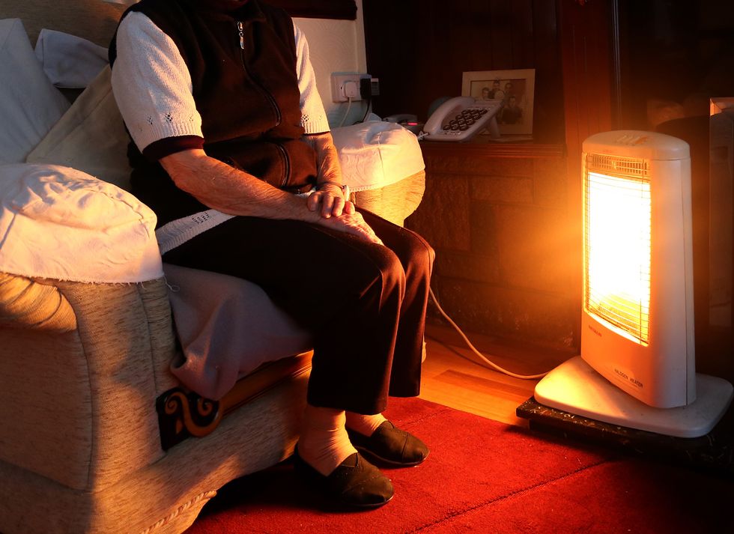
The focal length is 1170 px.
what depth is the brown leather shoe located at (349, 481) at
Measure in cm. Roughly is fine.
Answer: approx. 228 cm
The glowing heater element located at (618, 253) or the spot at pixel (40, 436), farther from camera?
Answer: the glowing heater element located at (618, 253)
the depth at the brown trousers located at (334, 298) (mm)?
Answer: approx. 2156 mm
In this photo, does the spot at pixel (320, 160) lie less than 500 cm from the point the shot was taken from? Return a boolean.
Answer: true
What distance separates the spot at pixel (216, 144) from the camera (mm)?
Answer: approx. 2336 mm
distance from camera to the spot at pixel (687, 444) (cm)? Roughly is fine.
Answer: approx. 235 cm
